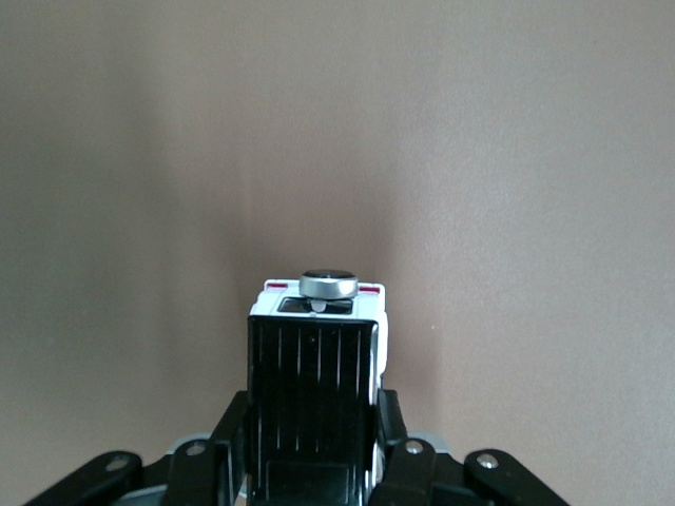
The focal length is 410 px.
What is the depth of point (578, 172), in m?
0.169
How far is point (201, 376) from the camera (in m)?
0.193
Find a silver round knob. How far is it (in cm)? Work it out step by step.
Pixel: (322, 284)
Opposite edges: (300, 285), (357, 285)
Size in the image = 357 - 300 = 57 px
True size ≈ 1.9 cm
Depth = focal length * true size / size in the image = 410 * 1.9 / 57 = 13.7 cm
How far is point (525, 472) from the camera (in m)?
0.102
